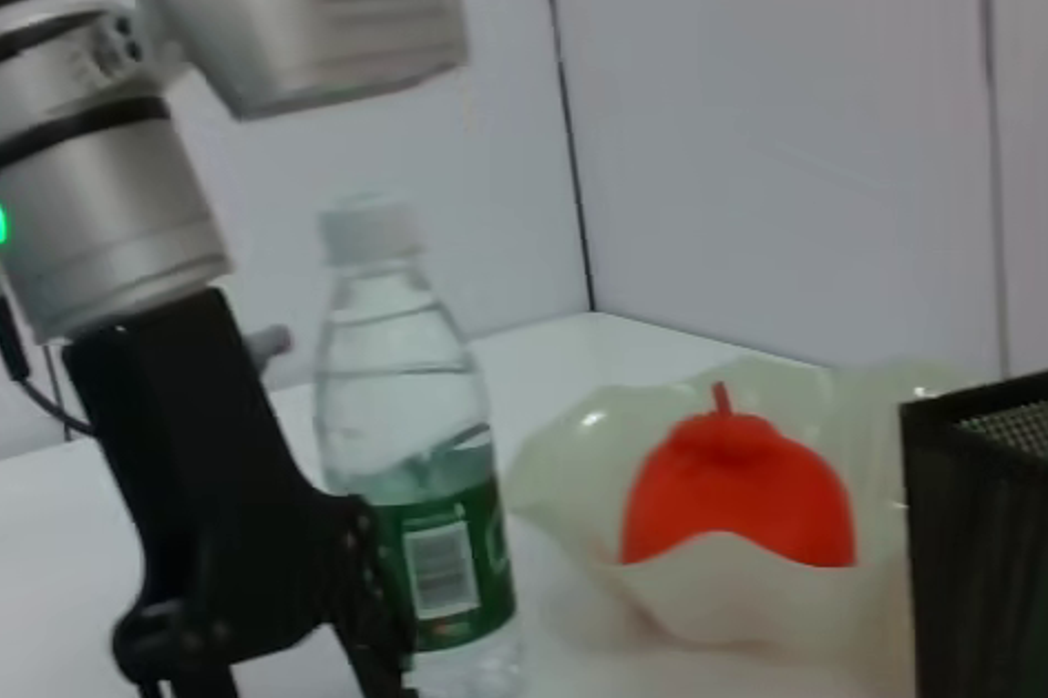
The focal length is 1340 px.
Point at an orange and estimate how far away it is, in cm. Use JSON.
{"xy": [734, 495], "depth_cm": 48.7}
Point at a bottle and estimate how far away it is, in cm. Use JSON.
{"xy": [413, 490], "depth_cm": 43.6}
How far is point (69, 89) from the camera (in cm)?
31.4
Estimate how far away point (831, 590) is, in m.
0.426
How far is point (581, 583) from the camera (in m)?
0.556
